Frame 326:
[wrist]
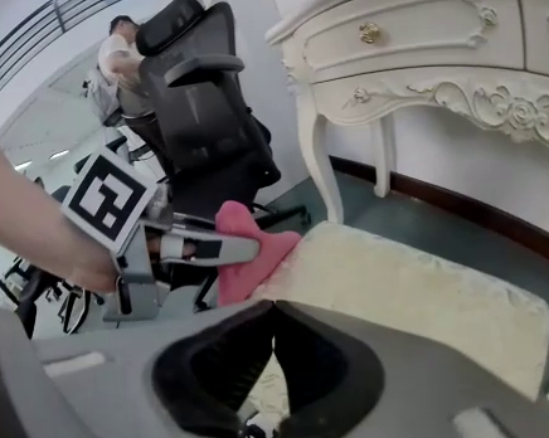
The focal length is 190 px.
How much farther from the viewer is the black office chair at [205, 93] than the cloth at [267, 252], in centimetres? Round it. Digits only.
39
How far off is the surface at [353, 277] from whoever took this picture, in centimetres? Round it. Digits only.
21
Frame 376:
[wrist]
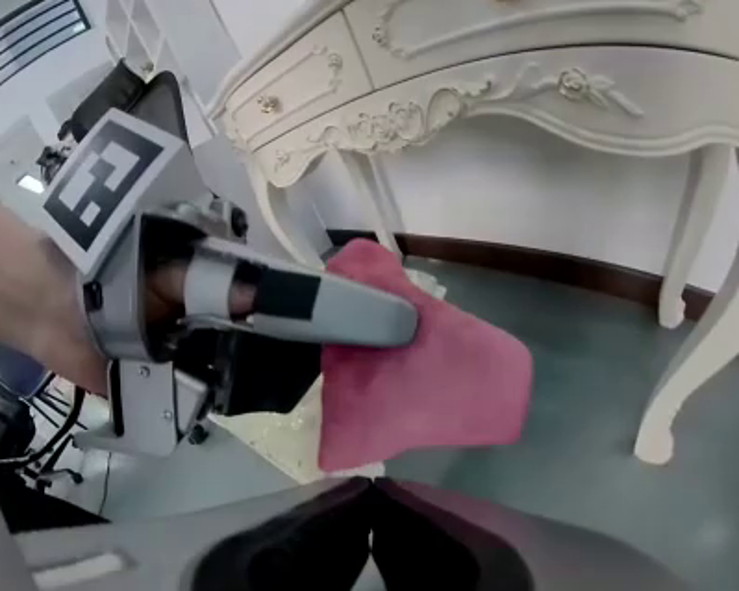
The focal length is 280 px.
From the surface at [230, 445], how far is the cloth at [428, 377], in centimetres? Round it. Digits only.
87
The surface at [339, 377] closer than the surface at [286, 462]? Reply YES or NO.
YES
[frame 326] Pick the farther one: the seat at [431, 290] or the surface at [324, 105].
surface at [324, 105]
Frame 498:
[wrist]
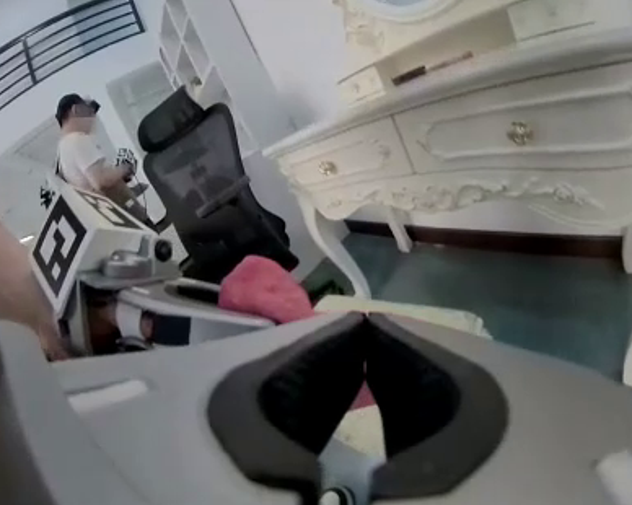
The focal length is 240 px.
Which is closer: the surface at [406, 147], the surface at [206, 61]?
surface at [406, 147]
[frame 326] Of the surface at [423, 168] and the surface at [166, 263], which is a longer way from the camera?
surface at [423, 168]
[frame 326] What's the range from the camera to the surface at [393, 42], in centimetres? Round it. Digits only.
18
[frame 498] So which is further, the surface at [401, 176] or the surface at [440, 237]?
surface at [440, 237]
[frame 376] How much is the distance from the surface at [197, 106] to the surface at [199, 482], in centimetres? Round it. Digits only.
143
